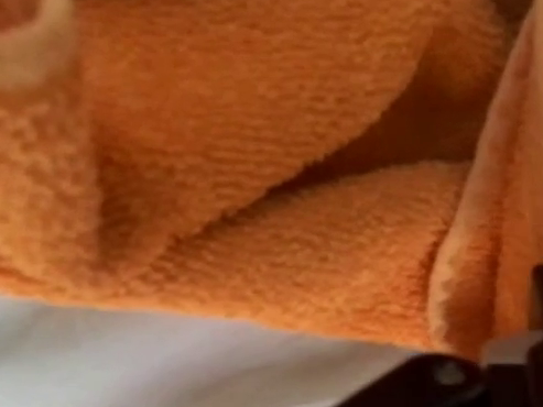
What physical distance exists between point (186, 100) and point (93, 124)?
15mm

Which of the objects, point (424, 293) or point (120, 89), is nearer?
point (120, 89)

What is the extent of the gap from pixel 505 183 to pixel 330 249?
0.039 meters

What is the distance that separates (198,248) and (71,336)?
0.036 metres

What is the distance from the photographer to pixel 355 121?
0.484ft

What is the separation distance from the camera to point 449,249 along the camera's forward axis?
0.525 ft

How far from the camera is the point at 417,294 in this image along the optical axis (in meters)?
0.165

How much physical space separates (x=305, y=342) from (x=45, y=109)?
0.304 feet

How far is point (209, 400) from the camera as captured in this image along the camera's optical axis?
0.571 feet

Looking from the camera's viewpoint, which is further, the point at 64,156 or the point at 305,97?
the point at 305,97

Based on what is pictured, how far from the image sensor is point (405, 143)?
164mm

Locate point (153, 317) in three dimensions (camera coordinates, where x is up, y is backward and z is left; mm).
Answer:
(-23, -166, 22)

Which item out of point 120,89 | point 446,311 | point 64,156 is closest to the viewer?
point 64,156

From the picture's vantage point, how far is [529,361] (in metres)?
0.120

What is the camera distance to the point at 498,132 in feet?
0.513

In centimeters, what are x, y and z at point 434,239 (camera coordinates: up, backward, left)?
(-0.7, -16.1, -3.3)

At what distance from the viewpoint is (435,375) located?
115mm

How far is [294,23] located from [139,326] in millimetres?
66

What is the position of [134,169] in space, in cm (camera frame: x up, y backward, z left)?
(0.5, -13.0, 2.0)

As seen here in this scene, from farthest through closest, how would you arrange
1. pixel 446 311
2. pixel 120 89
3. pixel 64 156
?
pixel 446 311 → pixel 120 89 → pixel 64 156

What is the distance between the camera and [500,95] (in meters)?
0.155

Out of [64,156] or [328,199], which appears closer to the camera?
[64,156]

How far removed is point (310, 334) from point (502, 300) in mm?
43
